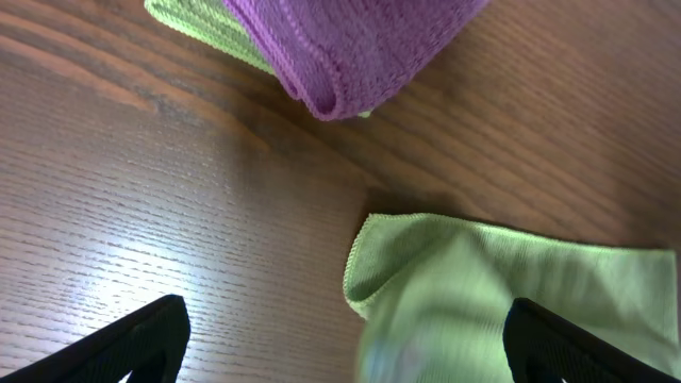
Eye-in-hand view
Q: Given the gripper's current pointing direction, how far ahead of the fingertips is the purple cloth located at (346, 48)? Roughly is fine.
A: 3 inches
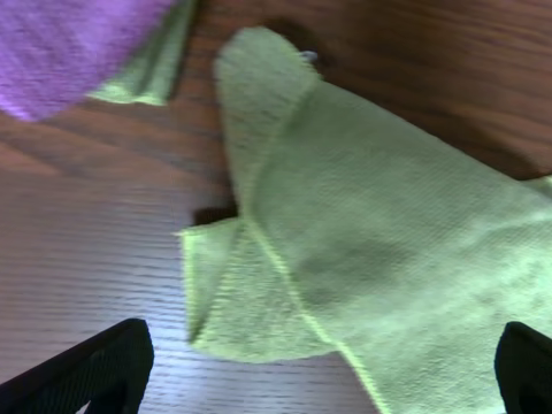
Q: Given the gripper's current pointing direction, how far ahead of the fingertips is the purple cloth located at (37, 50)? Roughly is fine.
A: 2 inches
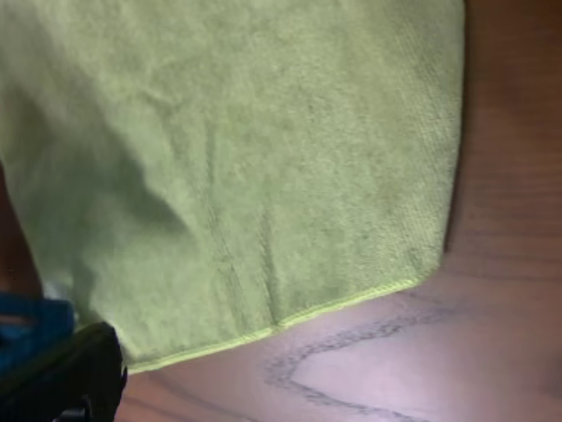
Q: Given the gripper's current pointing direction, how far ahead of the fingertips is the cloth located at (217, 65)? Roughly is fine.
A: 7 inches
